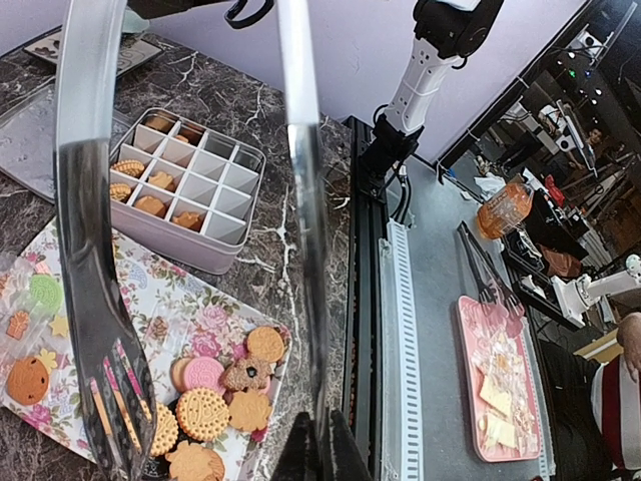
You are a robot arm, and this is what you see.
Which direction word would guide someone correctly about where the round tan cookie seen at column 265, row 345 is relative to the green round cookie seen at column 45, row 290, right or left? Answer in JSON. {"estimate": "right"}
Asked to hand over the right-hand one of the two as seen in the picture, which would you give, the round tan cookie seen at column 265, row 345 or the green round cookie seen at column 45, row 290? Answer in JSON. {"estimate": "the round tan cookie"}
